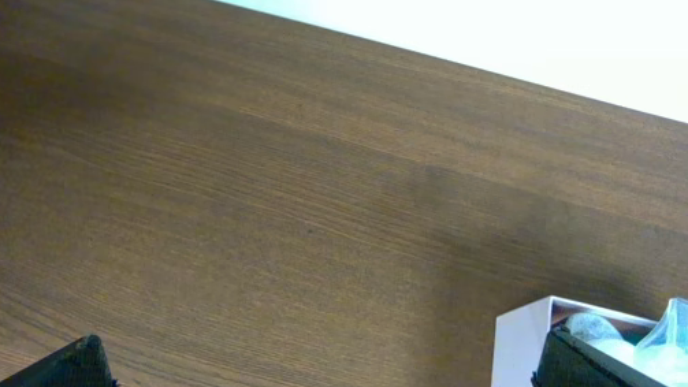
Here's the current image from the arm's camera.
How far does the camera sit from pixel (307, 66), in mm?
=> 517 millimetres.
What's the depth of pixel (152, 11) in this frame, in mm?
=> 532 millimetres.
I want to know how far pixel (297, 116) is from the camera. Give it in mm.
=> 485 millimetres.
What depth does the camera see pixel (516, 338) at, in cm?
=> 36 centimetres.
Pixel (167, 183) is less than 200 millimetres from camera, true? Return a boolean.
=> False
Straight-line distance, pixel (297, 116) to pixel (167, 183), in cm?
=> 15 centimetres.
